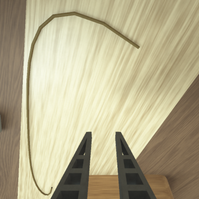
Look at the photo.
Find the depth of point [184, 84]. [cm]
18 centimetres

Check if point [186, 12] is closer to camera than point [158, 111].
Yes

depth check: point [64, 142] vs point [108, 85], which is farther
Point [64, 142]

Give me the range from the camera to point [193, 133]. [cm]
23 centimetres

Please report the distance between the lens and point [171, 53]. [cm]
17 centimetres

